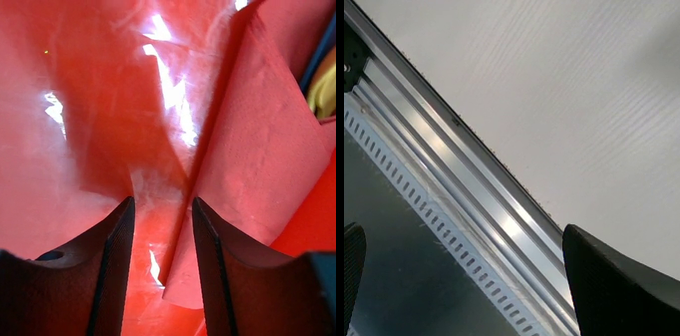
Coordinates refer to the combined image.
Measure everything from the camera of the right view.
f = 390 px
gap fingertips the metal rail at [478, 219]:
28.1 centimeters
